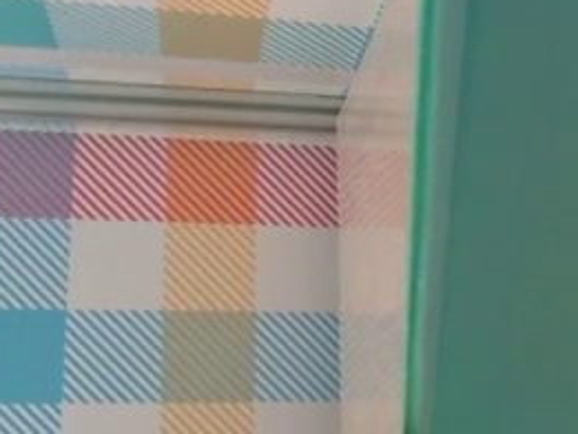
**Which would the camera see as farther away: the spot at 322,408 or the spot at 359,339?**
The spot at 322,408.

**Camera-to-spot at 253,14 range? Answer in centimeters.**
73.1 cm.

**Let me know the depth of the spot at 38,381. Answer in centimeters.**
81.1 cm.

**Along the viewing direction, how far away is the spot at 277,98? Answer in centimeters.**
87.8 cm.

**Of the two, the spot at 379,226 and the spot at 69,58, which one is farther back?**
The spot at 69,58.

